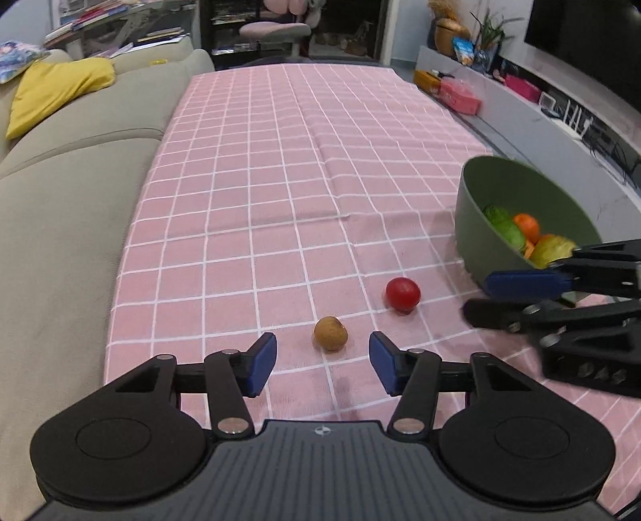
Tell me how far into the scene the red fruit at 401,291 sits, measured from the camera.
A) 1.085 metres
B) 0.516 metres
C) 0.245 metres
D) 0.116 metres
C) 0.245 metres
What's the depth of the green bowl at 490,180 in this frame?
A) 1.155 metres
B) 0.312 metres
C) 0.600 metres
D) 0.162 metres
B) 0.312 metres
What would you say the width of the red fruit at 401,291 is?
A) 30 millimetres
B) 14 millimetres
A) 30 millimetres
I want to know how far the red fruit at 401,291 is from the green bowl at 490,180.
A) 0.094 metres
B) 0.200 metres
B) 0.200 metres
